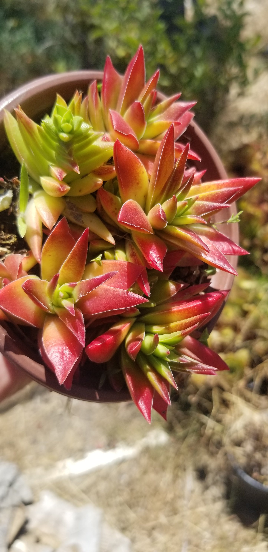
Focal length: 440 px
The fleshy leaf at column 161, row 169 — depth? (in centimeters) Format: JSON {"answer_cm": 15.7}
